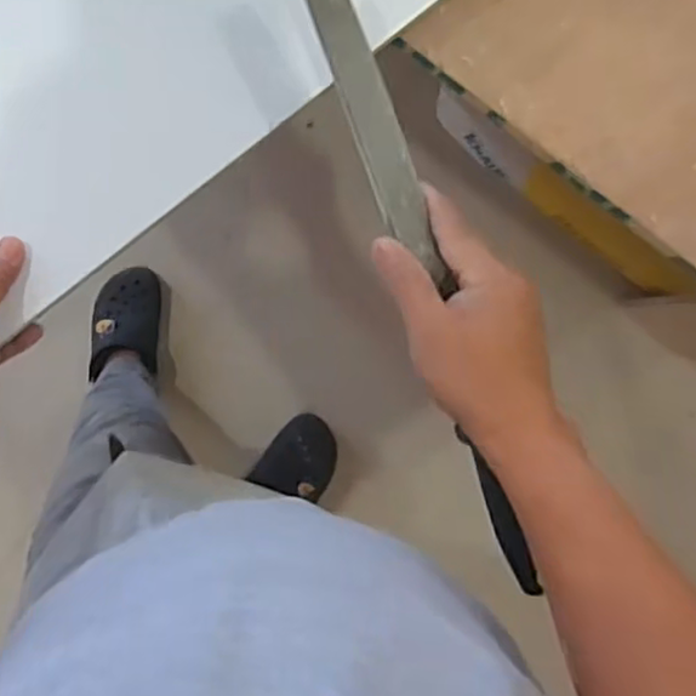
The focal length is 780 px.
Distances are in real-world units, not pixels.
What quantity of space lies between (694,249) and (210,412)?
2.885ft

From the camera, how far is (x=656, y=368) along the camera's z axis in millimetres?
1428

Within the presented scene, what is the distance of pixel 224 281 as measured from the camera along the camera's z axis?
129.6 centimetres

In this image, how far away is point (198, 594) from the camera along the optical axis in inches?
13.14

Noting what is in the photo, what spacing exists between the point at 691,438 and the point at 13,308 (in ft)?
4.08

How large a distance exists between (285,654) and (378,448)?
98.7 centimetres

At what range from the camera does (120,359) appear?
118.4 cm

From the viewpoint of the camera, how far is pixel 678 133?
0.58 meters

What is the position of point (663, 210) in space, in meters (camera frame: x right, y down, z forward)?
(0.206, -0.100, 0.581)

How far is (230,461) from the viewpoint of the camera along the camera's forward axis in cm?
123.2

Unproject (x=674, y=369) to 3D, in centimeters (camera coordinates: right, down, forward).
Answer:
(50.3, 1.5, 142.7)

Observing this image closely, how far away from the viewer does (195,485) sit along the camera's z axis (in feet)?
1.83

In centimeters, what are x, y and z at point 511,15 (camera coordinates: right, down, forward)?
(11.2, -23.9, 55.8)

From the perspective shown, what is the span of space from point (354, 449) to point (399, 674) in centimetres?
97.9

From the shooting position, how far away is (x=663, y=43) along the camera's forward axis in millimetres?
570

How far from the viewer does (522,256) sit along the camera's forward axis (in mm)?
1452
